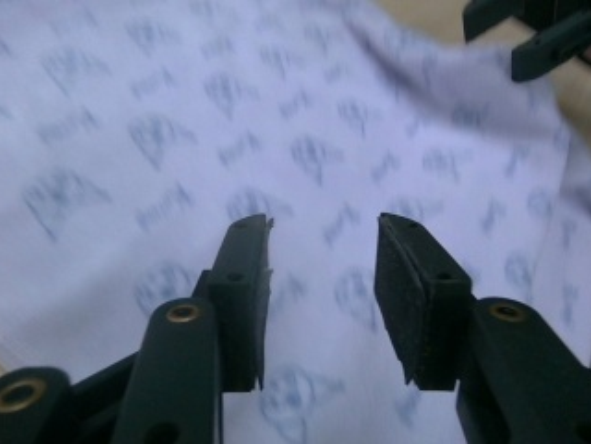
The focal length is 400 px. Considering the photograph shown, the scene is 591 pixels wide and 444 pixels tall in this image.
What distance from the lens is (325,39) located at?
0.291m

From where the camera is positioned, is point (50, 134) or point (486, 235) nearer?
point (50, 134)

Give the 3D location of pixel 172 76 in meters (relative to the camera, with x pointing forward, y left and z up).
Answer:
(0.221, 0.069, 0.081)

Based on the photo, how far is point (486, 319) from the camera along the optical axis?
0.219 feet

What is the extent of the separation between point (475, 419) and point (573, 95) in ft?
1.328

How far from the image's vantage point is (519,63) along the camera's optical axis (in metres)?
0.221

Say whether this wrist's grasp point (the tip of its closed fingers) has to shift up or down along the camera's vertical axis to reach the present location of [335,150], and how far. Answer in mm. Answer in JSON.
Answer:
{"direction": "up", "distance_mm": 48}

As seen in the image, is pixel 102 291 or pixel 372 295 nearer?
pixel 102 291

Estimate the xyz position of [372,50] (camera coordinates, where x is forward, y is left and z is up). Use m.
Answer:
(0.285, -0.054, 0.121)

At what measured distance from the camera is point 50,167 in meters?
0.167

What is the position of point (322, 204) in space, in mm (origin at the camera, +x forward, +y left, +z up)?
(204, -13, 9)

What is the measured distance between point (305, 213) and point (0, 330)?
129 mm

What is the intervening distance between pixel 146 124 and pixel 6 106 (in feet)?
0.199

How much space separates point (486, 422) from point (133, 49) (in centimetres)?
24.0

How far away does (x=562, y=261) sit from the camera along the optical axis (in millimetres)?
228

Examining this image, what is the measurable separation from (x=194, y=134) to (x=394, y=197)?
111mm

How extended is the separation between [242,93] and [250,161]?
0.052m

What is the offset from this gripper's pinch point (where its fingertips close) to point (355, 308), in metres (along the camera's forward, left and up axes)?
(0.062, -0.020, -0.030)

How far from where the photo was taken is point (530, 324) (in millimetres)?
65

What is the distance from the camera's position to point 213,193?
0.186 metres

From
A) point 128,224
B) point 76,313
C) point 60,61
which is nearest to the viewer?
point 76,313

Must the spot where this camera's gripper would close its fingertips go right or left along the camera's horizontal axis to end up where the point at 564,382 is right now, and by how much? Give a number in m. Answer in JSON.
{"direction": "right", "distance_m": 0.029}

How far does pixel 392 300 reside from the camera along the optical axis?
0.090 meters

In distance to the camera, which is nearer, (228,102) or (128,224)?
(128,224)

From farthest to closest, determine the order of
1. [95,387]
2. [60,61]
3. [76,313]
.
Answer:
[60,61]
[76,313]
[95,387]

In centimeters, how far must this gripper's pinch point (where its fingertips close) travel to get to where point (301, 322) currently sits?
6.1

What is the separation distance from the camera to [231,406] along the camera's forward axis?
13.8cm
